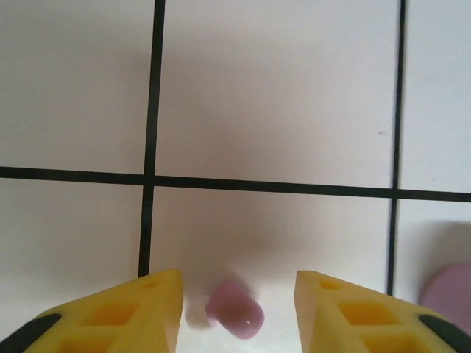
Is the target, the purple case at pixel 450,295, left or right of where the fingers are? right
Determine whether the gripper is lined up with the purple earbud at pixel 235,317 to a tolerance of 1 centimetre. No
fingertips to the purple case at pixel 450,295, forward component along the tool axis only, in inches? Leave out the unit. 0.7
